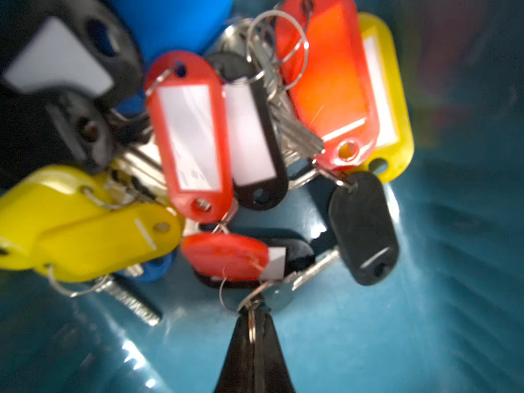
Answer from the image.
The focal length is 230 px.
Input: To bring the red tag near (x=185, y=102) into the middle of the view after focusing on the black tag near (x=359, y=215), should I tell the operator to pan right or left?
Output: Left.
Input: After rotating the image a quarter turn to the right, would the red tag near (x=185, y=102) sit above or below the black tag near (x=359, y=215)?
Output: Above.
